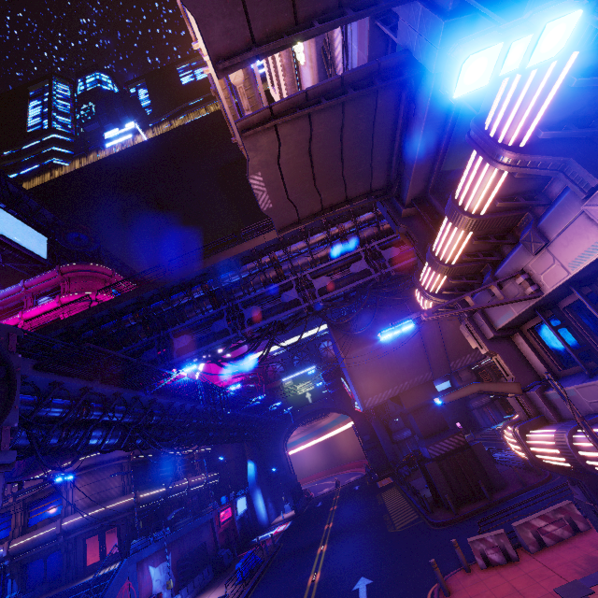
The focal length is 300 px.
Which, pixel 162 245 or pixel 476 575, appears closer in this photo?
pixel 476 575

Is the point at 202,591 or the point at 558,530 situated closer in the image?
the point at 558,530

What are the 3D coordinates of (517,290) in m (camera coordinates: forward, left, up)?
(6.51, -4.75, 0.19)

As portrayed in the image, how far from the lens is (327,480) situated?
211ft

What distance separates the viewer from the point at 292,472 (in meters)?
51.0

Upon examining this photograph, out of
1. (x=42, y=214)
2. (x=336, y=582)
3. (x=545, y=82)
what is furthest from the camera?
(x=42, y=214)

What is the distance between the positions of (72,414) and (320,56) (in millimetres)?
17375

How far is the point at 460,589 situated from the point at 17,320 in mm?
47241

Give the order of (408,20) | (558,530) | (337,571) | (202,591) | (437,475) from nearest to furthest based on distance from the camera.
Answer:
(408,20) < (558,530) < (337,571) < (437,475) < (202,591)

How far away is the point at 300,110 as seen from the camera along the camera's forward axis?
660 centimetres

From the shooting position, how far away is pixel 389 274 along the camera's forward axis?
20.2 meters

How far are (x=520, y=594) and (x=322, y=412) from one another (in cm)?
4404

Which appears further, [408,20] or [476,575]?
[476,575]

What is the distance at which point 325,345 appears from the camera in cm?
5697

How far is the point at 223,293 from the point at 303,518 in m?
32.0

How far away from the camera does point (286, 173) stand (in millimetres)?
8125

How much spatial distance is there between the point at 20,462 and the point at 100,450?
21.4 m

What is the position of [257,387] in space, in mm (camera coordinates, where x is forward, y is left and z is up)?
(46688, 6492, -13787)

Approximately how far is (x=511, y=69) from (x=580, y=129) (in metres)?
3.44

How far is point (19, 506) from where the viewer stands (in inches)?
1078

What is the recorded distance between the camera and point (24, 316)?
35.6 m

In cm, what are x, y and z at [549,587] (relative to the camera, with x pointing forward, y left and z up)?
(936, -785, -902)

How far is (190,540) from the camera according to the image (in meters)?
26.5
